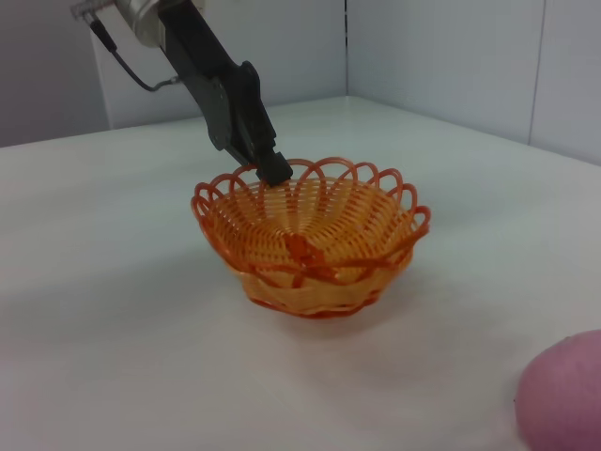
With the surface at 305,218 as zero, what's the depth of the surface at 439,26?
Options: 33.2 cm | 18.2 cm
Answer: 33.2 cm
If I'm looking through this camera, how far away is the surface at 521,53?
Options: 90.0 cm | 62.9 cm
Answer: 62.9 cm
What's the depth of the surface at 366,57 in this frame?
Options: 397.4 cm | 148.1 cm | 242.6 cm | 90.4 cm
Answer: 90.4 cm
What is the depth value of the surface at 583,27?
Options: 55.3 cm | 117.0 cm
Answer: 55.3 cm
Could you work out the distance between the surface at 580,287 and the surface at 439,26?
Options: 48.2 cm | 33.8 cm
Answer: 48.2 cm
Which one is closer to the lens, the surface at 480,110 or the surface at 580,287, in this image?
Options: the surface at 580,287 | the surface at 480,110
Answer: the surface at 580,287
